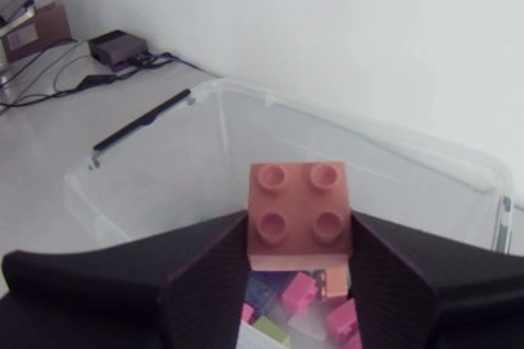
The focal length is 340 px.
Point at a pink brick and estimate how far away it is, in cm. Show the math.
Location: (299, 212)
Edges: (297, 162), (300, 269)
Span in pixels = sqrt((300 - 297)^2 + (269 - 162)^2) = 107 px
Real span ≈ 3.5 cm
Depth = focal length * real span / span in pixels = 340 * 3.5 / 107 = 11.1 cm
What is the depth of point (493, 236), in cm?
18.7
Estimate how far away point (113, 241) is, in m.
0.169
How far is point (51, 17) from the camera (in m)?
1.581
